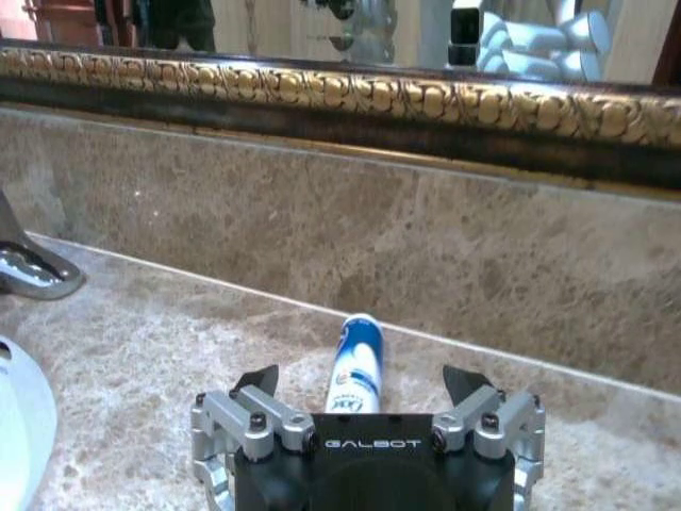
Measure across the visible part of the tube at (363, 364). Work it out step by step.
Physical size ≈ 3.7 cm
Edge pixels: (334, 362), (382, 366)
Apparent size = sqrt((382 - 334)^2 + (366 - 362)^2) = 48 px
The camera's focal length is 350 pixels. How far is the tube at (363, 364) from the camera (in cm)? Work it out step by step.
Distance = focal length * physical size / apparent size = 350 * 3.7 / 48 = 27.0 cm
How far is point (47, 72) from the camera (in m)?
0.36
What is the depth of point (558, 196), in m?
0.27
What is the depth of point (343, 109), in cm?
28.6
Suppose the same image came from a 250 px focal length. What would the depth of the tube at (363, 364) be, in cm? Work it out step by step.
Distance = focal length * physical size / apparent size = 250 * 3.7 / 48 = 19.3 cm
